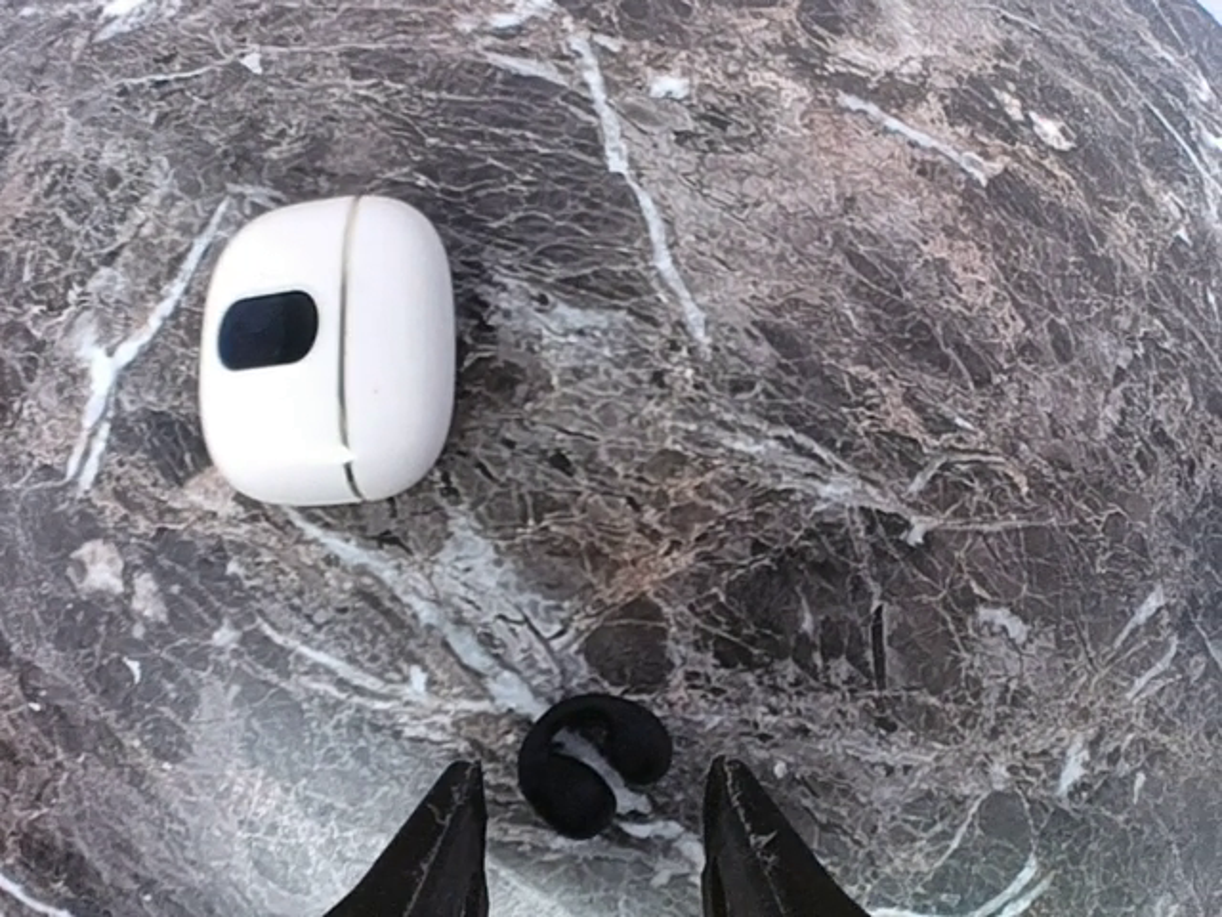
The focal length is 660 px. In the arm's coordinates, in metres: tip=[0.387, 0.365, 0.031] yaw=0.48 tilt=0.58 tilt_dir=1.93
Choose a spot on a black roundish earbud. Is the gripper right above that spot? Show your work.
Black roundish earbud: pixel (566, 791)
Spot straight below the gripper: (588, 760)
Error right in the image ≈ -0.004 m
Error up in the image ≈ -0.006 m
Image right, in the arm's axes = (cos(yaw), sin(yaw)) = (cos(0.48), sin(0.48)) = (0.887, 0.462)
Image up, in the arm's axes = (-sin(yaw), cos(yaw)) = (-0.462, 0.887)
Move = error right × image right + error up × image up = -0.004 × (0.887, 0.462) + (-0.006) × (-0.462, 0.887) = (-0.001, -0.007) m
New position = tip + move = (0.387, 0.365) + (-0.001, -0.007) = (0.386, 0.358) m
Distance to move = √((-0.001)² + (-0.007)²) = 0.007 m
Lined up (within 0.02 m)? 0.007 < 0.02, so yes
